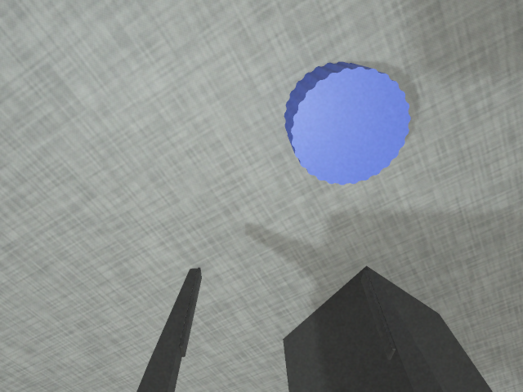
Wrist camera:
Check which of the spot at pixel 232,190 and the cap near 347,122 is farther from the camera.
The spot at pixel 232,190.
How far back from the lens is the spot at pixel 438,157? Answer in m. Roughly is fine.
About 0.15m.
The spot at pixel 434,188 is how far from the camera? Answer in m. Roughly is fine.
About 0.16m.
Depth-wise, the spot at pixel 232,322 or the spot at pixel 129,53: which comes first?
The spot at pixel 129,53.
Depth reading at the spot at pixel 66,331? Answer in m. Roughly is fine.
About 0.20m.
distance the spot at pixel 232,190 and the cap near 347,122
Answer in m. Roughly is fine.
About 0.07m.
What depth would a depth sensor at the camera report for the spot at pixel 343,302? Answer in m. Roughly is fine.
About 0.18m.
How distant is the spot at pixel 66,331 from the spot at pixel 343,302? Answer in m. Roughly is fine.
About 0.18m.
